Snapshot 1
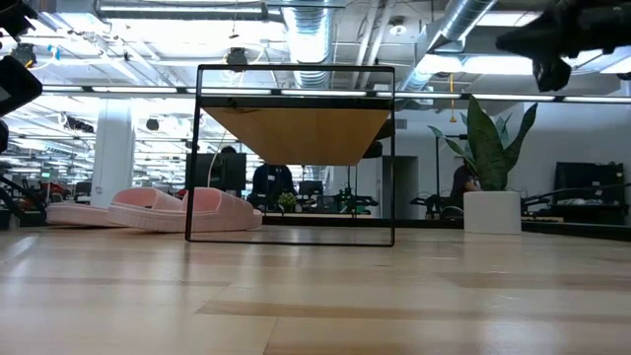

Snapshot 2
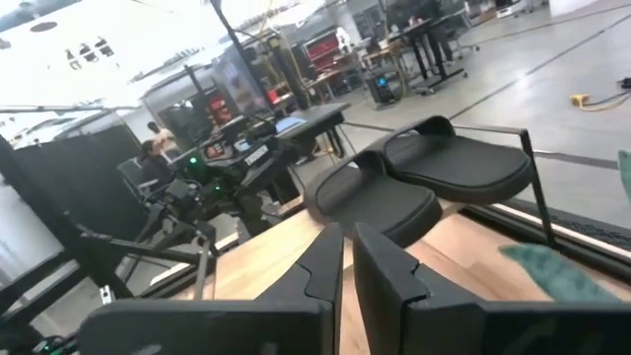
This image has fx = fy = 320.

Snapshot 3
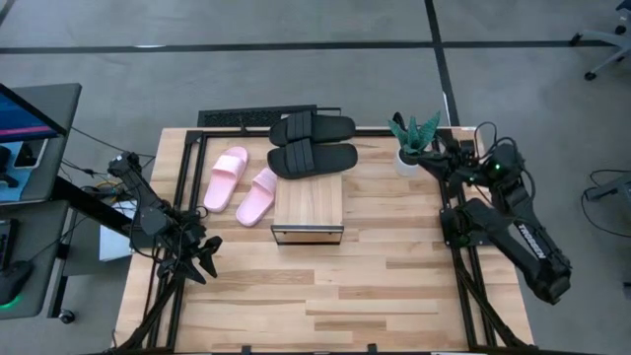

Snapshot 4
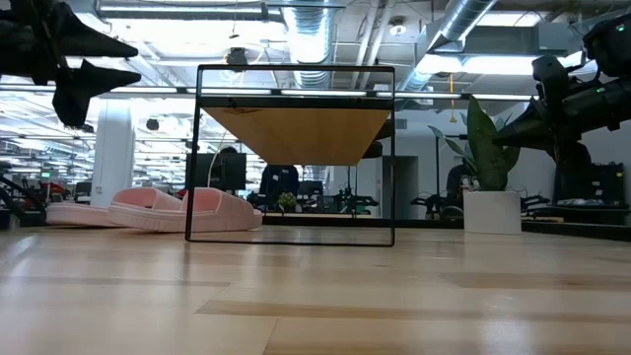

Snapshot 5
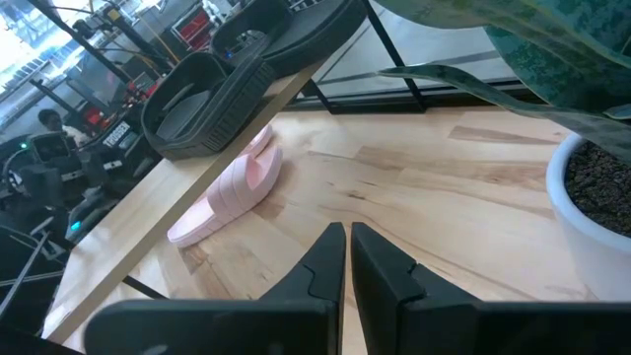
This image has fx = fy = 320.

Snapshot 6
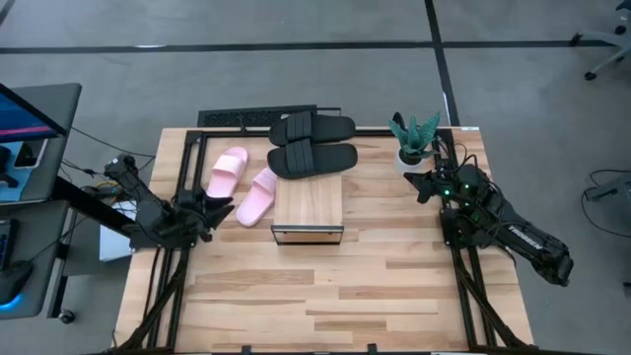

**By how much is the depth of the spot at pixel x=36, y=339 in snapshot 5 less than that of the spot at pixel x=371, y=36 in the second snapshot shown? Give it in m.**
5.29 m

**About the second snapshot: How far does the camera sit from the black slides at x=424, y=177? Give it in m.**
about 0.38 m

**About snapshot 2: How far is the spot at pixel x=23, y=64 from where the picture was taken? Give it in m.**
about 3.54 m

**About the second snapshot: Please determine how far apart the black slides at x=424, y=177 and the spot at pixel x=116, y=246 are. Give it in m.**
about 0.70 m

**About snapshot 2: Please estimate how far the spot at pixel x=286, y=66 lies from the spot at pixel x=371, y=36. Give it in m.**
about 4.48 m

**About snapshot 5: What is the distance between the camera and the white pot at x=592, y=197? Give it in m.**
about 0.15 m

